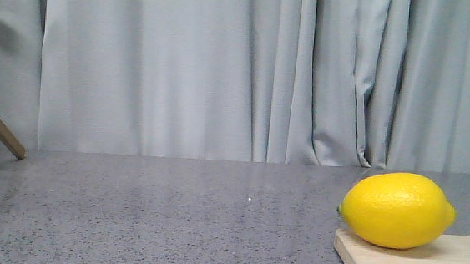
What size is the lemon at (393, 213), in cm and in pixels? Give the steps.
Actual span ≈ 7.2 cm
Opposite edges: (367, 240), (428, 179)
Apparent span = √((428 - 367)² + (240 - 179)²) = 86 px
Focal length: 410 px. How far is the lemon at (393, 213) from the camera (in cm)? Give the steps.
Distance from the camera = focal length · actual span / apparent span = 410 · 7.2 / 86 = 34.3 cm
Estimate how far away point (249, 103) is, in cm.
70.6
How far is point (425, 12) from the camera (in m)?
0.647
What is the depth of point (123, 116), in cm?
71.1
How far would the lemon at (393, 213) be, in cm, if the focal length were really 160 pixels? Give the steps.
Distance from the camera = focal length · actual span / apparent span = 160 · 7.2 / 86 = 13.4 cm
